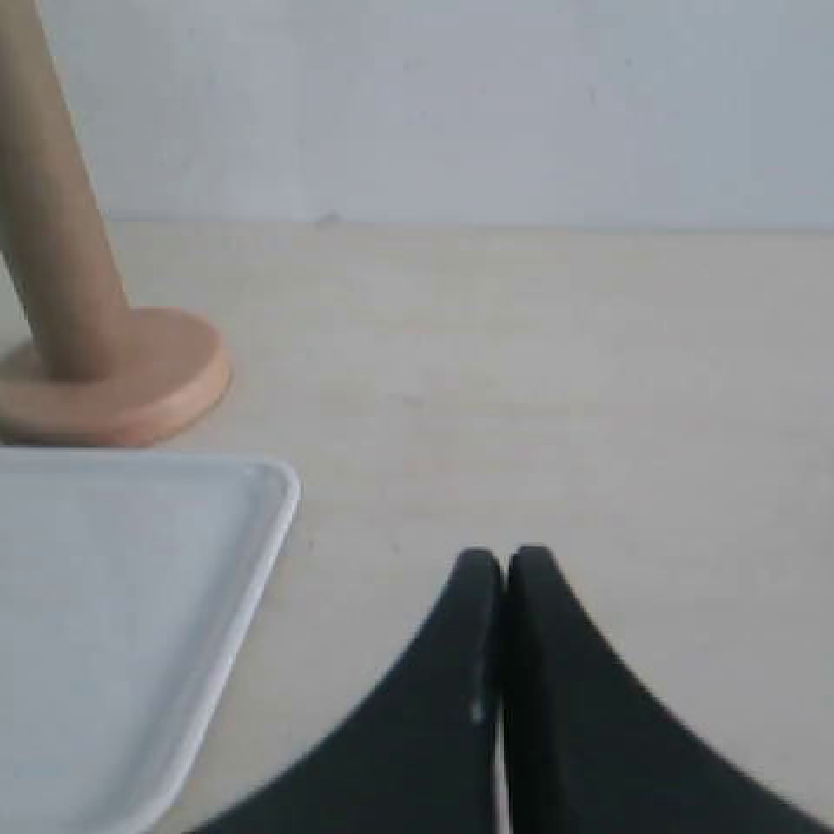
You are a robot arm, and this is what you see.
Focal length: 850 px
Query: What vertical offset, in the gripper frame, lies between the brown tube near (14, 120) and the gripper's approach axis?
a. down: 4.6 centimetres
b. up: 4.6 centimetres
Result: b. up: 4.6 centimetres
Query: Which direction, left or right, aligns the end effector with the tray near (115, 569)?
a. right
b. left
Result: b. left
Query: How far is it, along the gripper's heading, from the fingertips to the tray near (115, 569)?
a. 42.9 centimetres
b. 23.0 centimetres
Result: b. 23.0 centimetres
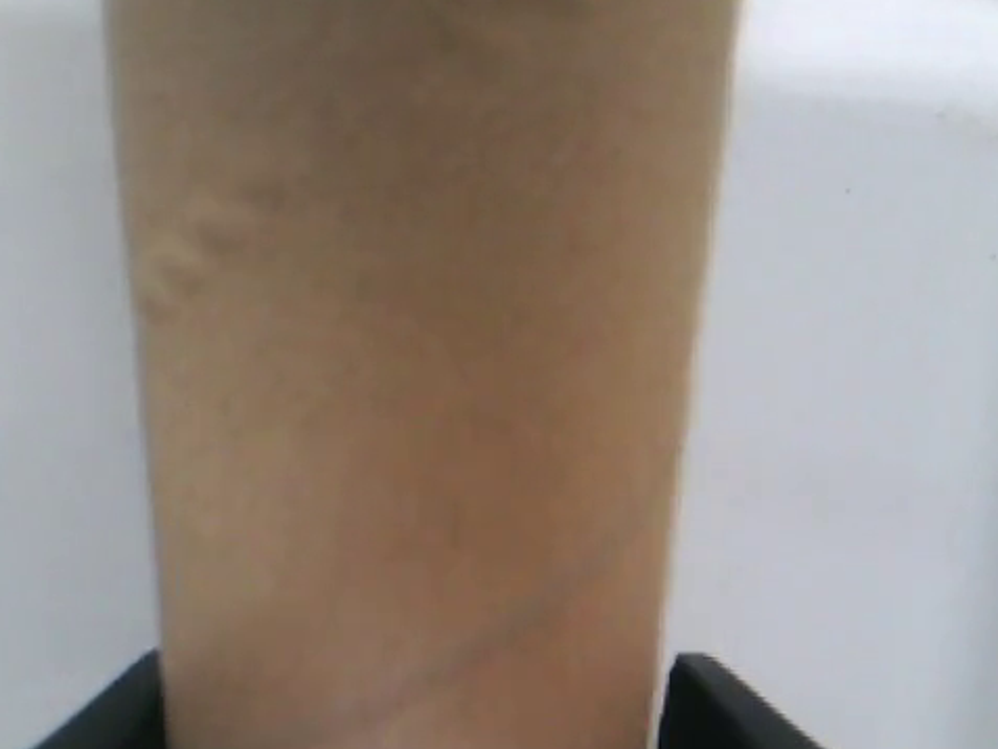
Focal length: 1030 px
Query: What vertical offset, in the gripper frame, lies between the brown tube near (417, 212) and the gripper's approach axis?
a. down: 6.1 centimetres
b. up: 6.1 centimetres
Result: b. up: 6.1 centimetres
